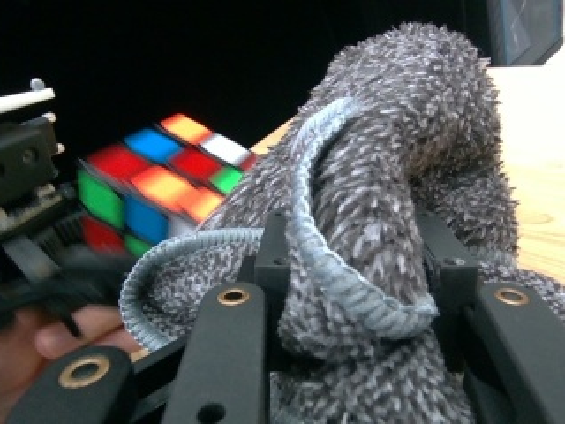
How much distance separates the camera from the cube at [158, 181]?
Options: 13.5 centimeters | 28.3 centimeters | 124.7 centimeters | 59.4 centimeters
13.5 centimeters
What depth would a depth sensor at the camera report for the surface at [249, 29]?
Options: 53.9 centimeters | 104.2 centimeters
104.2 centimeters
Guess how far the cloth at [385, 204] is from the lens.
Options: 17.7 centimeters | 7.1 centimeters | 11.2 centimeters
7.1 centimeters
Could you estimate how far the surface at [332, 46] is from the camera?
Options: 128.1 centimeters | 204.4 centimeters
128.1 centimeters
